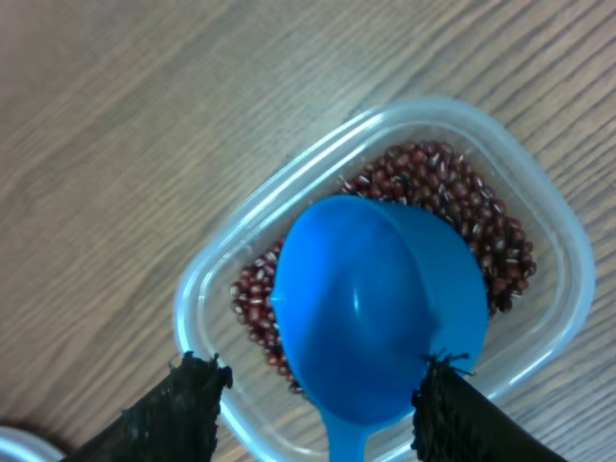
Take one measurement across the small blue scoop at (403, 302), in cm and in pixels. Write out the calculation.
Physical size ≈ 8.9 cm
Edge pixels: (286, 354), (479, 270)
Apparent size = √((479 − 286)² + (354 − 270)²) = 210 px
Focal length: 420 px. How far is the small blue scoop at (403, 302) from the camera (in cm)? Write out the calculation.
Depth = focal length × physical size / apparent size = 420 × 8.9 / 210 = 17.8 cm
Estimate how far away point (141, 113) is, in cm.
25.2
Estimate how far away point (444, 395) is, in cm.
7.9
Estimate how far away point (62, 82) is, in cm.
26.0
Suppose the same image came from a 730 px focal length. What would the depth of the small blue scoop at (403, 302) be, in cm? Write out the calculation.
Depth = focal length × physical size / apparent size = 730 × 8.9 / 210 = 30.9 cm
